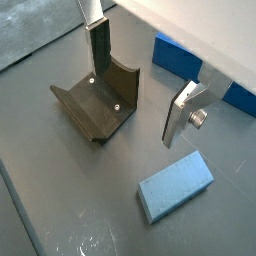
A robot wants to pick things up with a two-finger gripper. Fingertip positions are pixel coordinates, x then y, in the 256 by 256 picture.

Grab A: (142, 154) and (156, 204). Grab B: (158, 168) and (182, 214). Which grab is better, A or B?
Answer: B

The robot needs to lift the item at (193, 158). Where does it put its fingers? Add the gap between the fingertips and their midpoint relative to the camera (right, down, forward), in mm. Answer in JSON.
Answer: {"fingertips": [[162, 164], [185, 215]], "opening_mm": 62, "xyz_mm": [72, 67, 231]}

